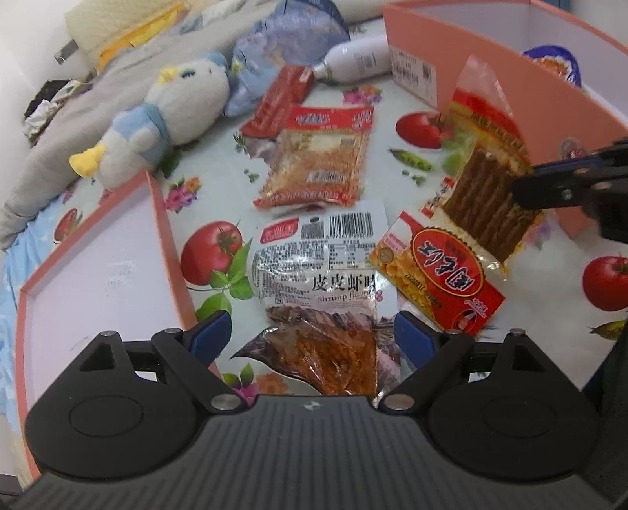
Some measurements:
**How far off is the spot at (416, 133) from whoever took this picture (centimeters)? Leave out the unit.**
28.4

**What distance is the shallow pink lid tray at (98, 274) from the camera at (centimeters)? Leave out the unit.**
28.7

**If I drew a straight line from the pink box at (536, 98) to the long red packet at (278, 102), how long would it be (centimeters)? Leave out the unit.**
29.9

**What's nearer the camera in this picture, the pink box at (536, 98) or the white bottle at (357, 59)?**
pink box

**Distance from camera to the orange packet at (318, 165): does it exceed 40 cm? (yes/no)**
no

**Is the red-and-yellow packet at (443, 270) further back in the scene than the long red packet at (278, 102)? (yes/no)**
no

